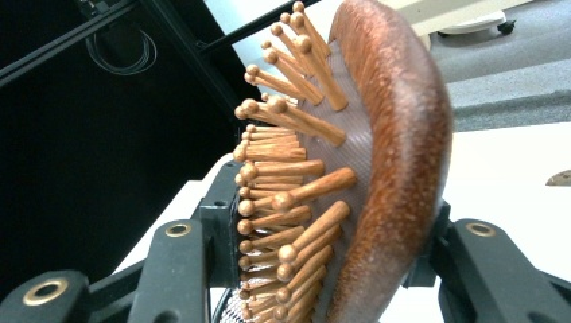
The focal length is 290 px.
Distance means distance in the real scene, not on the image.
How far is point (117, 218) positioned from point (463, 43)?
190.7 centimetres

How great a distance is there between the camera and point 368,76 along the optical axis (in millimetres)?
65

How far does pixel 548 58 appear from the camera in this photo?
117.8 centimetres

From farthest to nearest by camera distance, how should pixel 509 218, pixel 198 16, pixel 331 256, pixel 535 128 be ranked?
pixel 198 16 > pixel 535 128 > pixel 509 218 > pixel 331 256

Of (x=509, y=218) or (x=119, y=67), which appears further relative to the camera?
(x=119, y=67)

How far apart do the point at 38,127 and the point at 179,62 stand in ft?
2.06

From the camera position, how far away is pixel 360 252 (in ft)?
0.20

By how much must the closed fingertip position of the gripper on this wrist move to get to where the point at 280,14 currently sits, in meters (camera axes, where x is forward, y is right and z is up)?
(0.901, -0.022, 0.518)

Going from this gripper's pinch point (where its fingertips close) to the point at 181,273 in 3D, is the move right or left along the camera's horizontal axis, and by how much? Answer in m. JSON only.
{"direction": "left", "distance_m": 0.030}

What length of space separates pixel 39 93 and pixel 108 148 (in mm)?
289

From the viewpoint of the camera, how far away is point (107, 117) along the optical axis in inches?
46.82

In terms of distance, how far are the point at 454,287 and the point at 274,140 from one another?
0.213 ft

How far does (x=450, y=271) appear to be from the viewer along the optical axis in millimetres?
74

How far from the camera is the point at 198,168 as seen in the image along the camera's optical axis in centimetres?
148.7

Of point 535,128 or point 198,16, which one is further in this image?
point 198,16

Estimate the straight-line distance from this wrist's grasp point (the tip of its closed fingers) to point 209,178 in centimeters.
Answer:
46.7

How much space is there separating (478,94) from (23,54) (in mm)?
1742

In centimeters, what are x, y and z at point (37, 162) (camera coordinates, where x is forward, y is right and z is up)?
(101.9, -86.9, -0.4)

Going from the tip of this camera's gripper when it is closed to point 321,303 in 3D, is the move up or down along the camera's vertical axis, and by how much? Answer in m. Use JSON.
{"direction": "down", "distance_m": 0.035}

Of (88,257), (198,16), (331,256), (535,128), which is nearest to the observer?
(331,256)

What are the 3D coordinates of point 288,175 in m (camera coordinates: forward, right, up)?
(0.084, 0.001, -0.004)

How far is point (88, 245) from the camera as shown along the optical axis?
3.685ft

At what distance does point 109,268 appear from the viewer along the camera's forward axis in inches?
46.42

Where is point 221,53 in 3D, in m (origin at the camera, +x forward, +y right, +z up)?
(1.315, -0.284, 0.487)

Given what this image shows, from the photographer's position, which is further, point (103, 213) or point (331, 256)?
point (103, 213)

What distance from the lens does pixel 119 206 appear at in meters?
1.21

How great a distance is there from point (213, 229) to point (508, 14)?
1.94 meters
